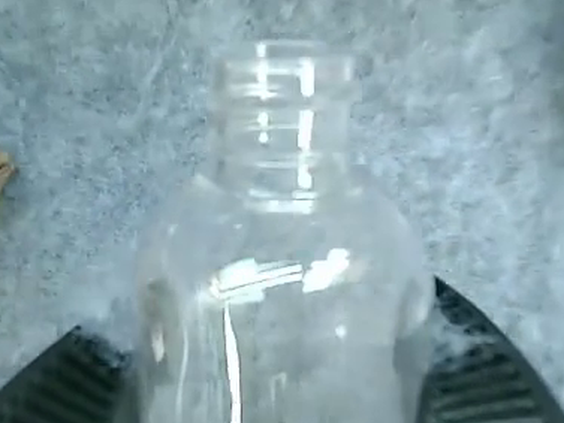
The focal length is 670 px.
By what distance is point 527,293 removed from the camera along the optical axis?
16.9cm

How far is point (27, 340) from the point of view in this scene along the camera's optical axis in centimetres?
16.6

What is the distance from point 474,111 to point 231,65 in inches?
2.17

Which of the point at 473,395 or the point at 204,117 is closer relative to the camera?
the point at 473,395

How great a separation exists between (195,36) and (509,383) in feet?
0.306

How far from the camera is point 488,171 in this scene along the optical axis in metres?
0.160

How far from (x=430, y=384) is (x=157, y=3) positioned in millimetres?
96

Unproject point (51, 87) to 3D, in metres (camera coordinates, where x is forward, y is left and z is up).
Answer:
(0.149, 0.052, 0.028)

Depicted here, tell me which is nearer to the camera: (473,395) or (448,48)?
(473,395)

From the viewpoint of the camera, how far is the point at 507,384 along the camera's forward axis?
0.336ft

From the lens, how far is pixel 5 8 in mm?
144

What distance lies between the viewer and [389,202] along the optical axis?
15.9cm

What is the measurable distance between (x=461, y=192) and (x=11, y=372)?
0.394ft

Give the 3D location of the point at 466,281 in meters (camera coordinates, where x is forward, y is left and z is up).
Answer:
(0.167, -0.043, -0.017)

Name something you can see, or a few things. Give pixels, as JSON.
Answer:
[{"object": "clear bottle", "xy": [274, 217]}]

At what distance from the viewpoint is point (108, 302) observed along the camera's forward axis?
16.5 cm

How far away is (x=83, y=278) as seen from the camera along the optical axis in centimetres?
16.3
